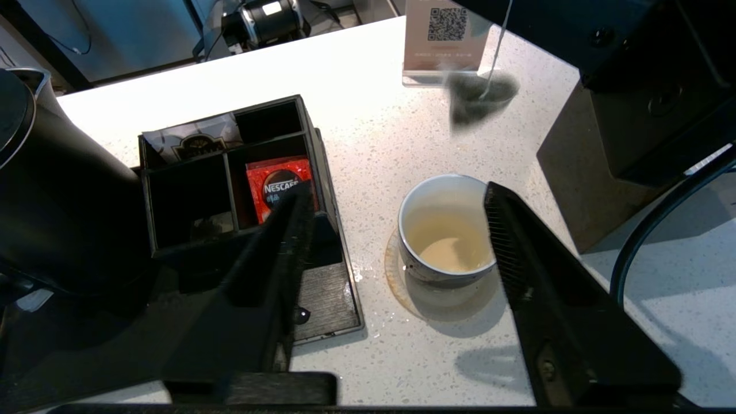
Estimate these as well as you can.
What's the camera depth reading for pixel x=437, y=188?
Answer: 32.8 cm
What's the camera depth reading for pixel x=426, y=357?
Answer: 35.8 cm
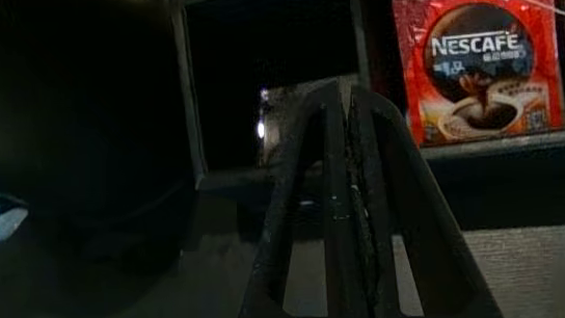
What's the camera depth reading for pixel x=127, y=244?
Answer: 38.1 cm
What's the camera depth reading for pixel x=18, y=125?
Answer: 26.7 cm
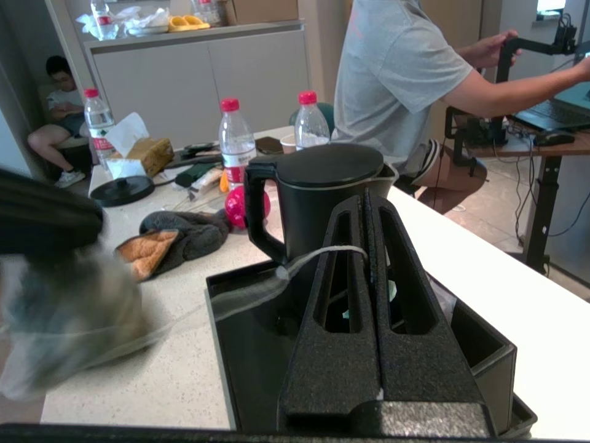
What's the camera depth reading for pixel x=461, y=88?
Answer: 96.2 cm
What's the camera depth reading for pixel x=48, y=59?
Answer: 403.1 cm
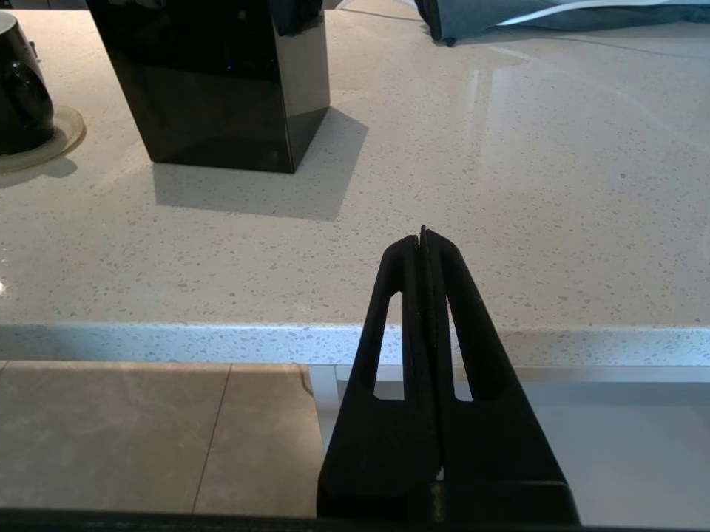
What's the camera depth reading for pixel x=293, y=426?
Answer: 113.9 cm
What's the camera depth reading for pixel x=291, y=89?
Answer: 34.5 cm
